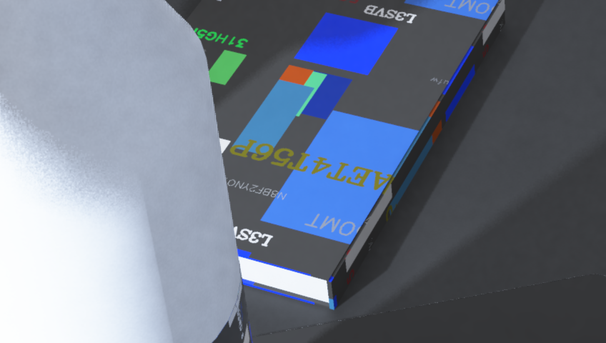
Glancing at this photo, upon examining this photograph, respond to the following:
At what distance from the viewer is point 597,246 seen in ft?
2.504

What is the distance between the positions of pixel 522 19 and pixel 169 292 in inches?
15.87

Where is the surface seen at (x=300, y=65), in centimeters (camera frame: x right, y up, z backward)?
(-0.1, 4.7, -83.7)

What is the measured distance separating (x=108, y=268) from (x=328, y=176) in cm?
29.9

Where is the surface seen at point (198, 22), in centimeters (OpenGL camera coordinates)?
(-4.8, 6.8, -86.6)

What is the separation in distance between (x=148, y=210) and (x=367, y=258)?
292 millimetres

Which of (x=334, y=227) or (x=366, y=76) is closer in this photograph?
(x=334, y=227)

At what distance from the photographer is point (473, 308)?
73.4cm

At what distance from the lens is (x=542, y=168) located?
31.46 inches

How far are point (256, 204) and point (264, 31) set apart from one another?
112 mm

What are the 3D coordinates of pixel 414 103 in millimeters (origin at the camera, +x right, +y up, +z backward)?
(47, 29, -811)

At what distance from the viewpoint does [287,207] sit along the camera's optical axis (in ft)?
2.531

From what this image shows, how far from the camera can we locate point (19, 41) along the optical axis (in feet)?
1.507

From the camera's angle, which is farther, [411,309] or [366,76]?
[366,76]

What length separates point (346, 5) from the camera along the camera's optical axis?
0.865 metres

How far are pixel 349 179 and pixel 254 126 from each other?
0.055 metres

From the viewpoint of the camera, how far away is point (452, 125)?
0.824m

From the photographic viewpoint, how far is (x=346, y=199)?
772mm

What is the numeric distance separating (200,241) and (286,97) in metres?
0.316

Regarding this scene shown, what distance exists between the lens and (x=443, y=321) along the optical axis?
0.730m
